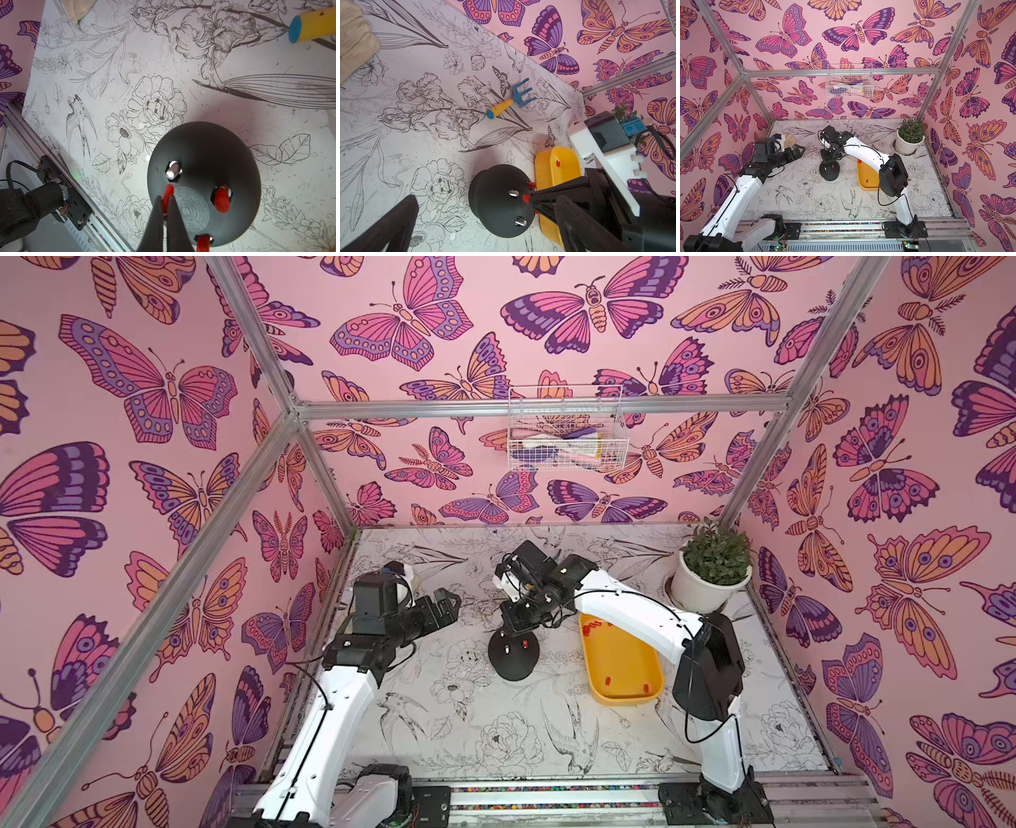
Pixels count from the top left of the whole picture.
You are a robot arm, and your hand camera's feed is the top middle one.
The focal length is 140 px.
- Along the approach vector, what's the offset from the TCP to the red sleeve at <526, 198>?
A. 5.7 cm B. 8.2 cm
- B.
- For the red sleeve at <526, 198>, what's the left/right correction for the gripper?
A. right by 6.1 cm B. left by 6.1 cm
- A.
